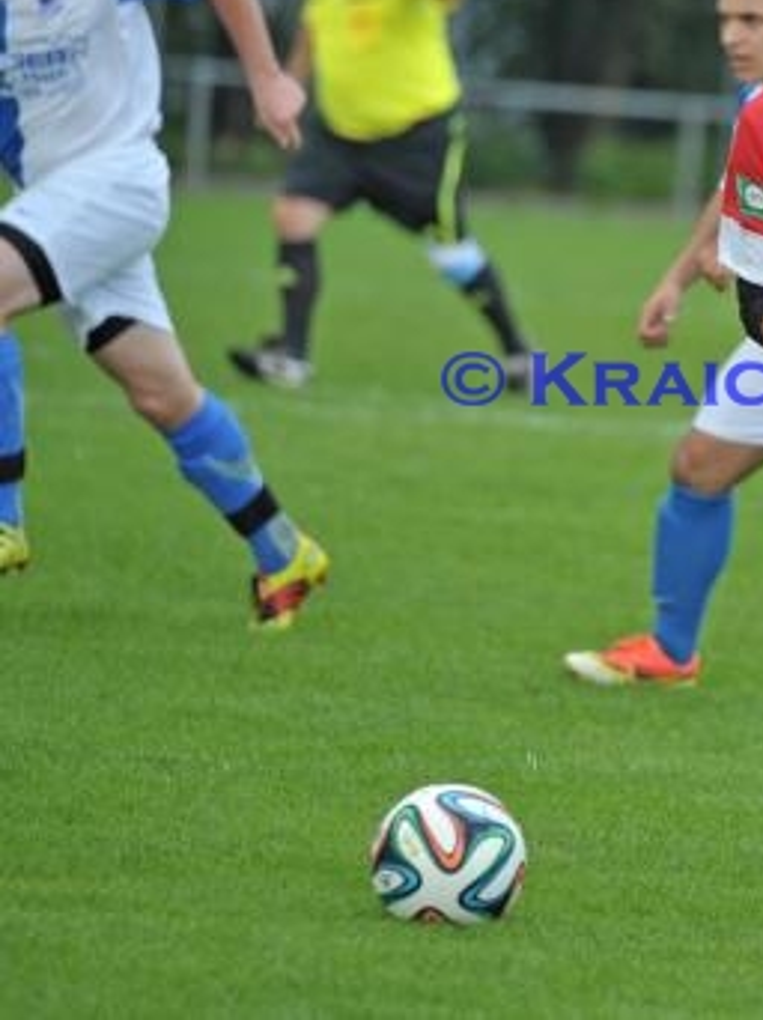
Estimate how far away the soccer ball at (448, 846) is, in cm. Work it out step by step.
Edges: (370, 854), (527, 854)
True size ≈ 30.0 cm
Size in pixels = 527 - 370 = 157 px
Focal length ≈ 6010 px
Distance = focal length · true size / size in pixels = 6010 · 30.0 / 157 = 1148.4 cm
